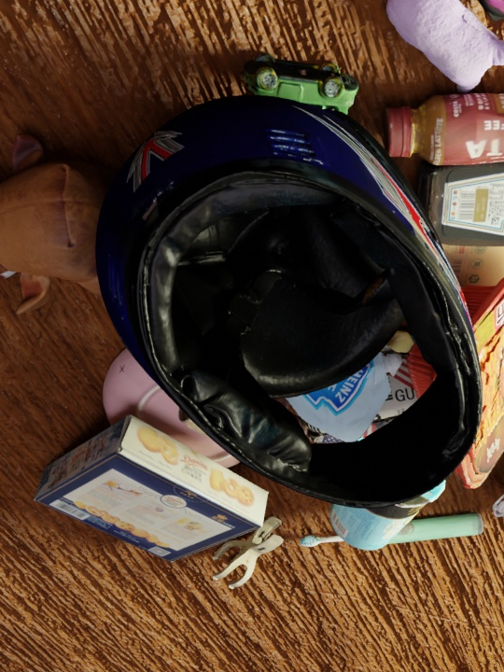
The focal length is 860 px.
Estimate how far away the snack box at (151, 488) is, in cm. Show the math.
Opposite edges: (70, 451), (244, 535)
Real span ≈ 20.5 cm
Apparent span = √((244 − 70)² + (535 − 451)²) = 193 px
Depth = focal length × real span ÷ apparent span = 860 × 20.5 ÷ 193 = 91.3 cm
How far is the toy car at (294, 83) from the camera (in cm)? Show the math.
Opposite edges: (244, 68), (358, 92)
Real span ≈ 9.2 cm
Apparent span = √((358 − 244)² + (92 − 68)²) = 116 px
Depth = focal length × real span ÷ apparent span = 860 × 9.2 ÷ 116 = 68.2 cm
